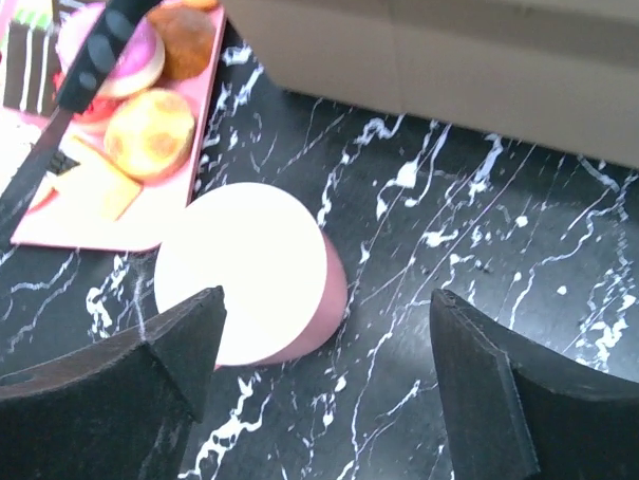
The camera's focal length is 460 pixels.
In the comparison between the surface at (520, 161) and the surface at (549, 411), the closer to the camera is the surface at (549, 411).
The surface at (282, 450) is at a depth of 28.1 centimetres.
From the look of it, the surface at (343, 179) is 32.0 centimetres from the camera.
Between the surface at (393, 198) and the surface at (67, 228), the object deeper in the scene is the surface at (67, 228).
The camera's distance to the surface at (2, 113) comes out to 40.7 centimetres.
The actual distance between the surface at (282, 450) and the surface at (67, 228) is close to 23.2 centimetres.
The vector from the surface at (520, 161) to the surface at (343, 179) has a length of 11.8 centimetres.
